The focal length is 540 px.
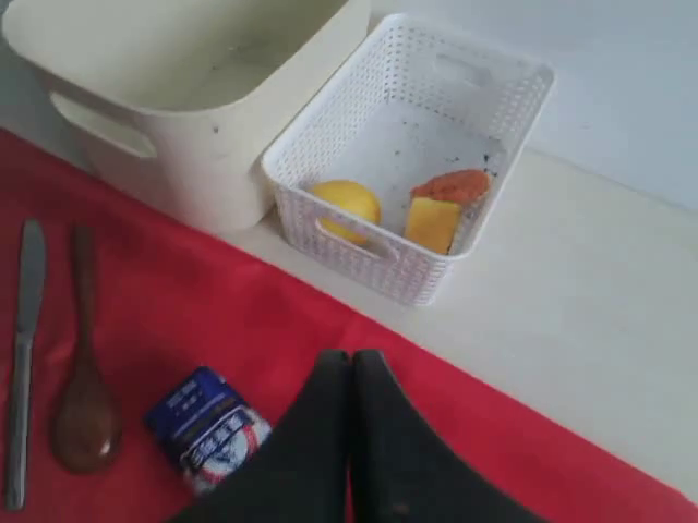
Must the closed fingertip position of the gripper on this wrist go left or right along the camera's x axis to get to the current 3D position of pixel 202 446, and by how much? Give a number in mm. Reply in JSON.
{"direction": "left", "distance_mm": 75}

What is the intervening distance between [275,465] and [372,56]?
1.344 feet

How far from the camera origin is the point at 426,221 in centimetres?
36.8

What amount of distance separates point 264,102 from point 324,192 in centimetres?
8.7

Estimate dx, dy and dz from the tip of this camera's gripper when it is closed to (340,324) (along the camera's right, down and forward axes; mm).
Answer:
(-3, 27, 253)

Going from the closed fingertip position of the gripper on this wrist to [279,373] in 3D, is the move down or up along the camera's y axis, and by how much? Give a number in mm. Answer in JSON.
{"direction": "down", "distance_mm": 56}

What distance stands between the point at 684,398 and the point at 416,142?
282 millimetres

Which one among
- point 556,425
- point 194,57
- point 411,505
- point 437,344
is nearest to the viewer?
point 411,505

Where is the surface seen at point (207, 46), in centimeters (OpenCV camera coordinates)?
(-13.1, -18.4, 51.3)

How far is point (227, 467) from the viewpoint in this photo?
0.28m

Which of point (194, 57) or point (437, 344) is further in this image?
point (194, 57)

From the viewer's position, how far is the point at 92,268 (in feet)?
1.28

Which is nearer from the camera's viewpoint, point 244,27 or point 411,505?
point 411,505

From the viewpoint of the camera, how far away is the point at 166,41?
469 millimetres

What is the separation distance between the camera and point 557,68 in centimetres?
42.2

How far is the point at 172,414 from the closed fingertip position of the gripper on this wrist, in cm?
20.8

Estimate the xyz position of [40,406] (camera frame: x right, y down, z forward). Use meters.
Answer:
(-0.190, 0.104, 0.338)

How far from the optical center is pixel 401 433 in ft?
0.27

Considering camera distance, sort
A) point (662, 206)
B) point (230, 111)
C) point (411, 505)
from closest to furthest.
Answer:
point (411, 505)
point (230, 111)
point (662, 206)

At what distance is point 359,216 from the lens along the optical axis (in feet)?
1.24

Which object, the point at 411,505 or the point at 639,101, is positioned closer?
the point at 411,505

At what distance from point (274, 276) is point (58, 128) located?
0.24 m

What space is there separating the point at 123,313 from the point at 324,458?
0.34 meters

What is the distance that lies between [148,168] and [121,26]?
145 mm

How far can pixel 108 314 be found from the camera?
0.37 m

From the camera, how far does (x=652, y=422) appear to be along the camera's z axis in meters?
0.36

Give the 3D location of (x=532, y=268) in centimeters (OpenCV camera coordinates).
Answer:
(14.5, 2.2, 41.9)
